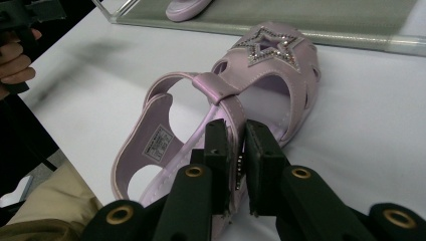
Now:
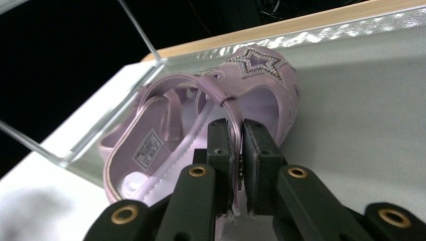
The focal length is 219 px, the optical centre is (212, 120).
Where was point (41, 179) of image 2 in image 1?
[95, 32]
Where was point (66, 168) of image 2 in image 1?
[116, 20]
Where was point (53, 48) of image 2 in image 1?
out of view
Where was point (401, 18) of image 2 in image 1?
out of view
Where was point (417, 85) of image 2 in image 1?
out of view
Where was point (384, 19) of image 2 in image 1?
out of view
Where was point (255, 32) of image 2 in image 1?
out of view
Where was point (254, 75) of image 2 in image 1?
moved
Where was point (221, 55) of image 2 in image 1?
out of view
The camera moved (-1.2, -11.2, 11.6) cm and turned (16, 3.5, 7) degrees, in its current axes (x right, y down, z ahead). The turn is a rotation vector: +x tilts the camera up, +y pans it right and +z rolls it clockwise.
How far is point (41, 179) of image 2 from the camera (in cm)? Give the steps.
Same point in image 1: (95, 32)
Lens distortion: small
Without the rotation = (95, 32) rotated by (-16, -3.5, -7) degrees = (79, 110)
Shift in y = 110 - 179 = -69 px
Pixels from centre = 110 - 120 = -10 px
Depth = (focal length * move down - pixels from centre * move ahead) / shift = (219 * (-11.2) - (-10) * 11.6) / (-69) = (-2452.8 - (-116)) / (-69) = -2336.8 / (-69) = 33.9 cm
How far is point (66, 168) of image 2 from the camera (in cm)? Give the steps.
Same point in image 1: (116, 20)
Lens distortion: small
Without the rotation = (116, 20) rotated by (-16, -3.5, -7) degrees = (100, 97)
Shift in y = 97 - 168 = -71 px
Pixels from centre = 97 - 120 = -23 px
Depth = (focal length * move down - pixels from centre * move ahead) / shift = (219 * (-11.2) - (-23) * 11.6) / (-71) = (-2452.8 - (-266.8)) / (-71) = -2186 / (-71) = 30.8 cm
